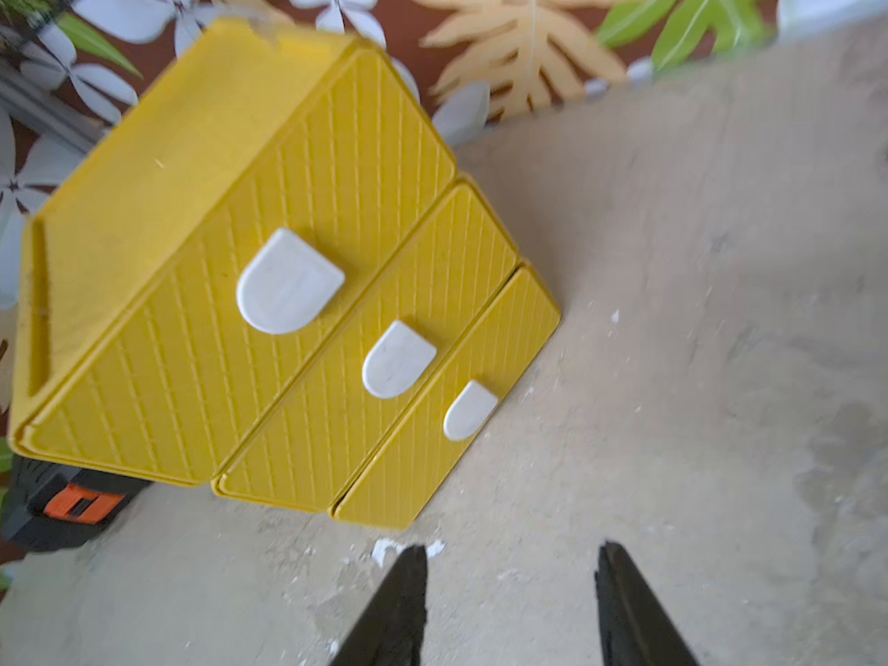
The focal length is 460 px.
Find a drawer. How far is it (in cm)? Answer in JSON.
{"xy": [504, 341], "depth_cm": 30.5}
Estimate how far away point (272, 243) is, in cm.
17.4
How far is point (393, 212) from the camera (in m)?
0.213
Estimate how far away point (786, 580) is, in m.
0.222
